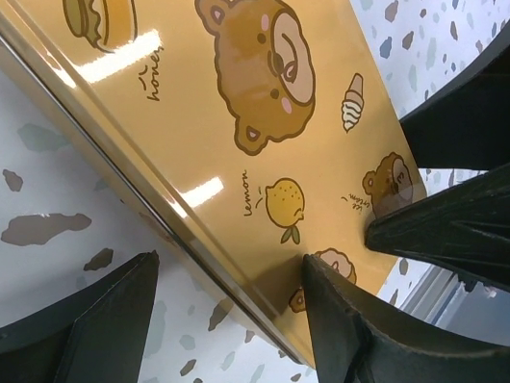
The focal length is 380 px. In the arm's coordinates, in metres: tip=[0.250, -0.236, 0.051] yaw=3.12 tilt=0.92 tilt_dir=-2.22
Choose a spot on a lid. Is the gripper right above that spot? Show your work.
Lid: at (226, 85)
Going straight down, the gripper lands at: (228, 261)
Offset right in the image ≈ -0.010 m
Offset up in the image ≈ 0.065 m
Image right, in the arm's axes = (cos(yaw), sin(yaw)) = (cos(3.12), sin(3.12)) = (-1.000, 0.022)
Image up, in the arm's axes = (-sin(yaw), cos(yaw)) = (-0.022, -1.000)
Move = offset right × image right + offset up × image up = -0.010 × (-1.000, 0.022) + 0.065 × (-0.022, -1.000) = (0.009, -0.065) m
Goal = tip + move = (0.250, -0.236) + (0.009, -0.065) = (0.259, -0.301) m
Distance to move = √(0.009² + (-0.065)²) = 0.066 m
Lined up (within 0.02 m)? 0.066 ≥ 0.02, so no
